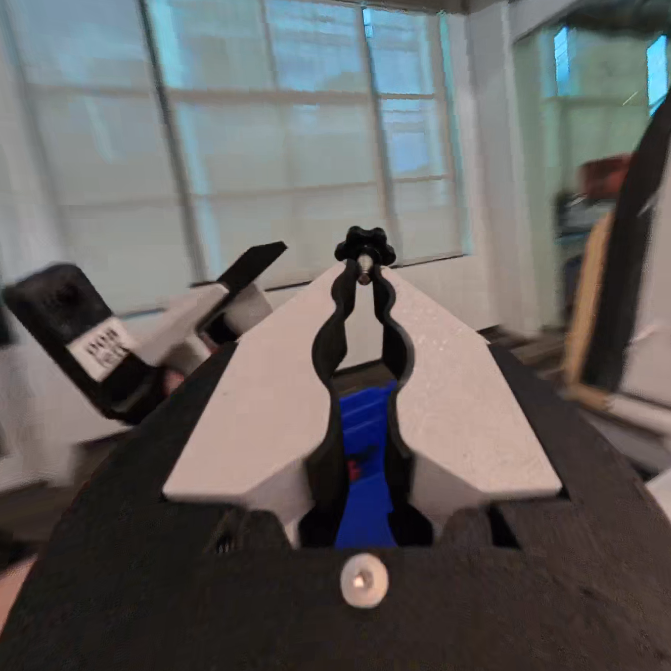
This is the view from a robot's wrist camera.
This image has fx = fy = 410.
<question>What's the as-the-crow-flies distance from the surface at 28,52 to the surface at 190,480? Reply in plain English.</question>
<answer>Estimated: 327.2 centimeters.</answer>
<question>The surface at 300,383 vs the surface at 226,610, which is nearer the lens? Reply in plain English.</question>
<answer>Should be the surface at 226,610.</answer>
<question>Of the surface at 583,65 and the surface at 28,52, which has the smaller depth? Reply in plain English.</question>
<answer>The surface at 28,52, I think.</answer>
